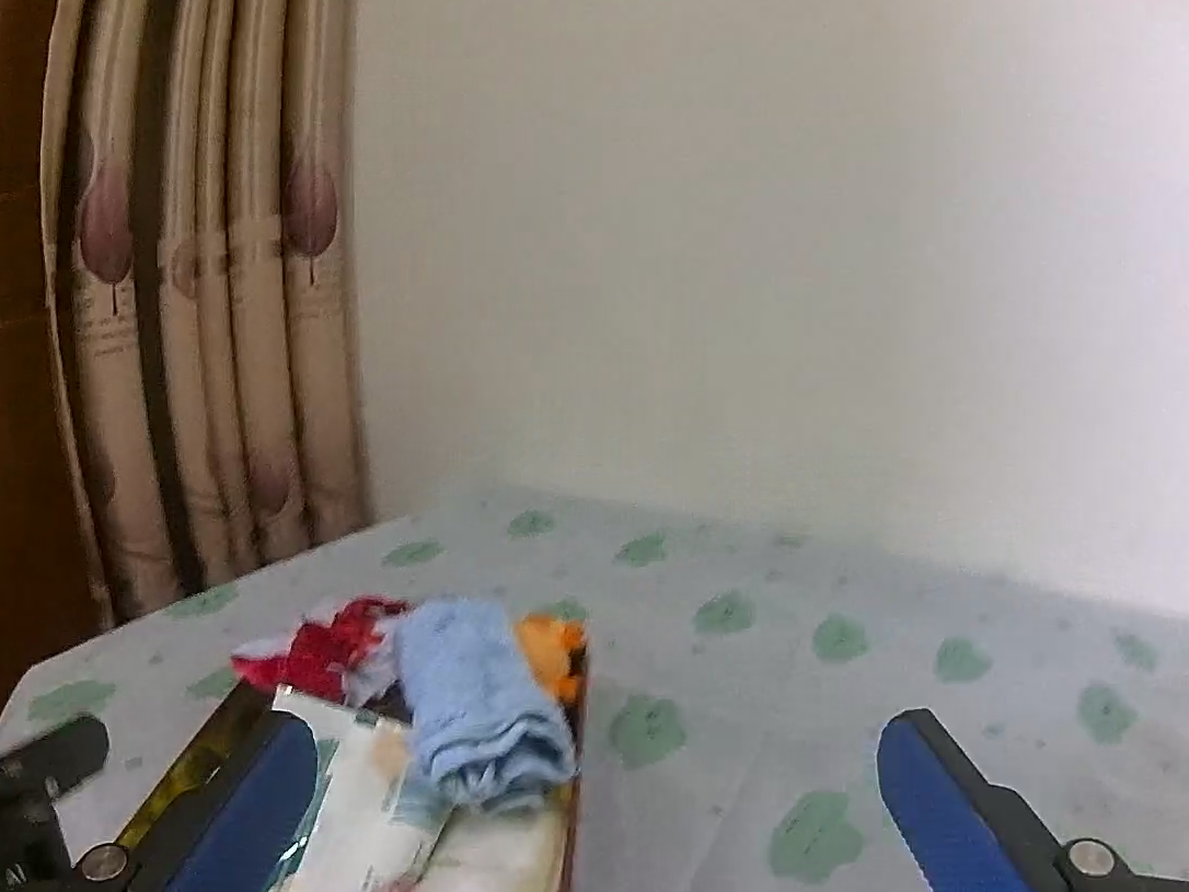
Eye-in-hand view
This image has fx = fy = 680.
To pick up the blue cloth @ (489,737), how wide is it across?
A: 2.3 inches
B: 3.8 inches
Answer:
A: 2.3 inches
